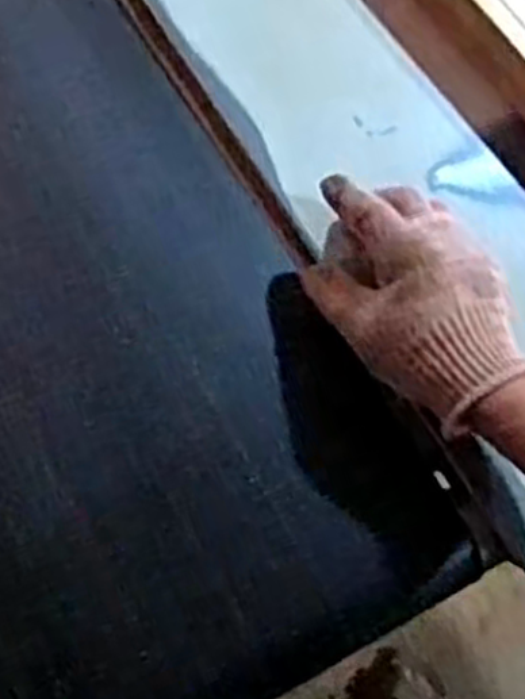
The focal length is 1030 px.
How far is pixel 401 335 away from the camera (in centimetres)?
57.6

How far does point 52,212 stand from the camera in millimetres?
670

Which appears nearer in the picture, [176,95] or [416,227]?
[416,227]

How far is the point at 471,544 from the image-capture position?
0.61 meters

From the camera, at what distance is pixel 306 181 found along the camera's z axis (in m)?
0.67

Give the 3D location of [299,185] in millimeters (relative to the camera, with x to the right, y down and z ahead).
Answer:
(23, -105, 663)

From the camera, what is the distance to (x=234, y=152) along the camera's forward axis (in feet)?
2.23

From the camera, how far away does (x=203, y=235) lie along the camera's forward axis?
0.66 metres

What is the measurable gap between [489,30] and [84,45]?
27.6cm

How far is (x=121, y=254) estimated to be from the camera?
652mm

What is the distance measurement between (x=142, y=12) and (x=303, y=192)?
0.606 feet

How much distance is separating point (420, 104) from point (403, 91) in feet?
0.05

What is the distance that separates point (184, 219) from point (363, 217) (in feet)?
0.42

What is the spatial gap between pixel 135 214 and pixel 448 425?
0.799ft

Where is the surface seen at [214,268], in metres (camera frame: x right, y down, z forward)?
(-0.031, -0.051, 0.647)

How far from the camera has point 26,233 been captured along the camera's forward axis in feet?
2.17

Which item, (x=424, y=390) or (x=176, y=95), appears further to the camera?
(x=176, y=95)

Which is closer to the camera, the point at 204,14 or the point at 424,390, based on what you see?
the point at 424,390

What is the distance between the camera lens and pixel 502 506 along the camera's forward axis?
1.950 feet

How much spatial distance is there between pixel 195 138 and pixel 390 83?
138mm

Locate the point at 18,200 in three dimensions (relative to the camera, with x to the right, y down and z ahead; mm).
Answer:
(-162, -99, 675)
